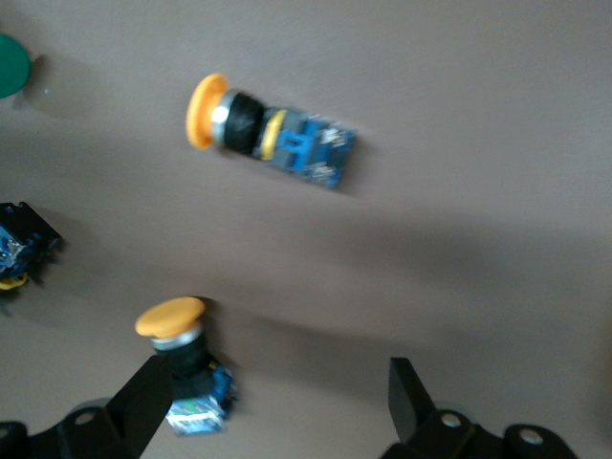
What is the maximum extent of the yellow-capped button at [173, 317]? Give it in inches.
1.6 inches

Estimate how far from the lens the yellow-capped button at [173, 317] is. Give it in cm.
21.2 centimetres

